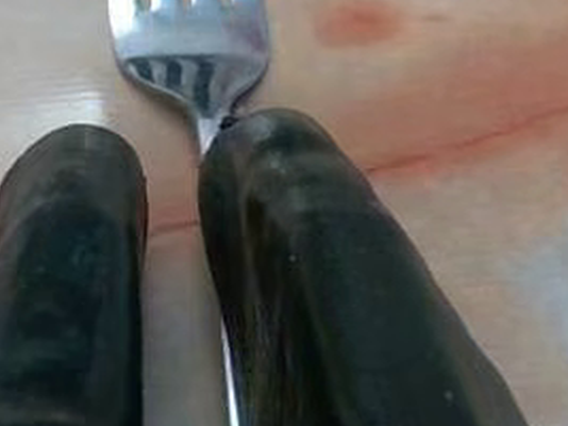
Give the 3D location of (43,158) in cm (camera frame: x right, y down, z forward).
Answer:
(-3.1, -0.7, 10.8)

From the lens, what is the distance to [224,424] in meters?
0.10

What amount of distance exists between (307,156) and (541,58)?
0.166 ft

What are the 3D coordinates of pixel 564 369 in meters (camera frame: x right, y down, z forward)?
(0.035, 0.020, 0.112)

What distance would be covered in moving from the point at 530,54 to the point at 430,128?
23mm

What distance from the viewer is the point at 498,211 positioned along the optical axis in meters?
0.12

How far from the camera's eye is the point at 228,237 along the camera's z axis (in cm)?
11.0

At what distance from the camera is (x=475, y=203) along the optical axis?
12.2 centimetres

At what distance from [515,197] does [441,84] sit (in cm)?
2.1

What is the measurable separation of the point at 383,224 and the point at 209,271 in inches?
0.94

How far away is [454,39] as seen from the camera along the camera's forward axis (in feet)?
0.45

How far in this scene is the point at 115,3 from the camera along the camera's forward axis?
12.9 centimetres

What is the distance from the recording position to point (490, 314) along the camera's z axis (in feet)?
0.37

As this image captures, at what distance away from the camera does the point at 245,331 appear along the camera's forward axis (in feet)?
0.34

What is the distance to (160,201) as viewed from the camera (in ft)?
0.37

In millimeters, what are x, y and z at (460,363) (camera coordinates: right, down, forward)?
(15, 13, 77)
